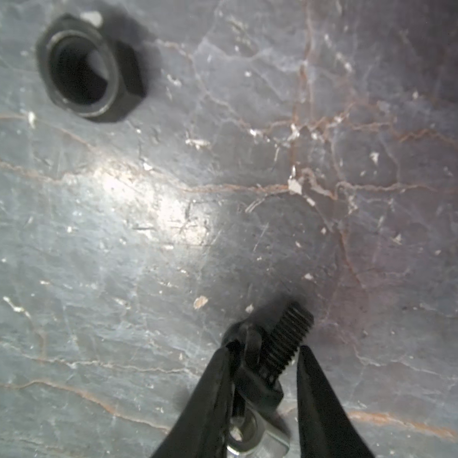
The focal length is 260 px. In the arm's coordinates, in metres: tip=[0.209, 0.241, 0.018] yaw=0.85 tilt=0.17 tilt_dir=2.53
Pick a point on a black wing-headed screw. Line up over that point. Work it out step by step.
Black wing-headed screw: at (287, 337)
Where the gripper would land: (266, 368)
Error right in the image ≈ 0.008 m
Error up in the image ≈ 0.011 m
Image right, in the arm's axes = (cos(yaw), sin(yaw)) = (cos(0.85), sin(0.85)) = (0.660, 0.751)
Image up, in the arm's axes = (-sin(yaw), cos(yaw)) = (-0.751, 0.660)
Move = error right * image right + error up * image up = 0.008 * (0.660, 0.751) + 0.011 * (-0.751, 0.660) = (-0.003, 0.013) m
Goal = tip + move = (0.209, 0.241) + (-0.003, 0.013) = (0.206, 0.254) m
Distance to move = sqrt((-0.003)^2 + 0.013^2) = 0.013 m
Lined up already (within 0.02 m)? 0.013 < 0.02, so yes
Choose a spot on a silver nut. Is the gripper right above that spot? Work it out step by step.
Silver nut: at (253, 431)
Where the gripper would land: (266, 368)
Error right in the image ≈ -0.004 m
Error up in the image ≈ -0.033 m
Image right, in the arm's axes = (cos(yaw), sin(yaw)) = (cos(0.85), sin(0.85)) = (0.660, 0.751)
Image up, in the arm's axes = (-sin(yaw), cos(yaw)) = (-0.751, 0.660)
Move = error right * image right + error up * image up = -0.004 * (0.660, 0.751) + (-0.033) * (-0.751, 0.660) = (0.022, -0.025) m
Goal = tip + move = (0.209, 0.241) + (0.022, -0.025) = (0.231, 0.216) m
Distance to move = sqrt(0.022^2 + (-0.025)^2) = 0.033 m
Lined up (within 0.02 m)? 0.033 >= 0.02, so no
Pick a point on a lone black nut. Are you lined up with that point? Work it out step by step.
Lone black nut: at (89, 68)
Where the gripper would land: (266, 368)
Error right in the image ≈ -0.049 m
Error up in the image ≈ 0.092 m
Image right, in the arm's axes = (cos(yaw), sin(yaw)) = (cos(0.85), sin(0.85)) = (0.660, 0.751)
Image up, in the arm's axes = (-sin(yaw), cos(yaw)) = (-0.751, 0.660)
Move = error right * image right + error up * image up = -0.049 * (0.660, 0.751) + 0.092 * (-0.751, 0.660) = (-0.101, 0.024) m
Goal = tip + move = (0.209, 0.241) + (-0.101, 0.024) = (0.108, 0.265) m
Distance to move = sqrt((-0.101)^2 + 0.024^2) = 0.104 m
Lined up (within 0.02 m)? 0.104 >= 0.02, so no
